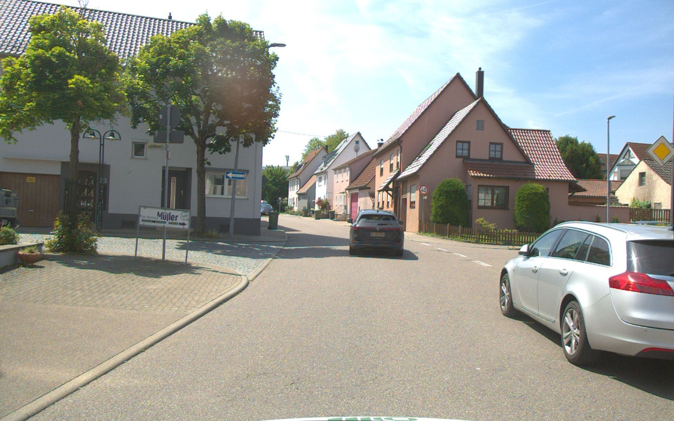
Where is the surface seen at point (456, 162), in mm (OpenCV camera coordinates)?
(6996, -2593, 34911)

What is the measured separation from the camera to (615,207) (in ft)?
114

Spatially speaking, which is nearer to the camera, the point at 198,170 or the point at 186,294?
the point at 186,294

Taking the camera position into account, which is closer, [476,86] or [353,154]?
[476,86]

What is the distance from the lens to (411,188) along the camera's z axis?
36999 millimetres

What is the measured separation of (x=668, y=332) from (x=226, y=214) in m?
21.8

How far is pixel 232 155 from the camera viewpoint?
25.4m

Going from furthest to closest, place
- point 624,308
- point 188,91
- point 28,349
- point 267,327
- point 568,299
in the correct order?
point 188,91 > point 267,327 > point 568,299 > point 28,349 > point 624,308

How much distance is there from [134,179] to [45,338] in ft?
62.3

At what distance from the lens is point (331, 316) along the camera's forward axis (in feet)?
27.6

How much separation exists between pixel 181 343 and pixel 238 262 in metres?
9.30

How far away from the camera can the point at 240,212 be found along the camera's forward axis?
25449 mm

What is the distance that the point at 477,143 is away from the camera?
3510 centimetres

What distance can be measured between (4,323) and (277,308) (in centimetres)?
376

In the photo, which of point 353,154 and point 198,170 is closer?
point 198,170

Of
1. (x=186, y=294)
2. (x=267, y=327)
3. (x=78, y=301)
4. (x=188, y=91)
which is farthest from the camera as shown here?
(x=188, y=91)

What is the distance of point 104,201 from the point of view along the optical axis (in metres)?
23.7

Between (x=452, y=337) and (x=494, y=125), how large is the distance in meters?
30.1

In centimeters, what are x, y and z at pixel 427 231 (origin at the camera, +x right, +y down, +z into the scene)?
(494, 137, 3312)

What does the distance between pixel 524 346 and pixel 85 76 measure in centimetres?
1278

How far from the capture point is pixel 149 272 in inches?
473

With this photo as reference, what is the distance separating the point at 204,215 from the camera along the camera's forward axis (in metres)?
22.3

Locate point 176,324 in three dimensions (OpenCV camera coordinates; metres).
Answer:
(-2.16, 1.46, 7.38)
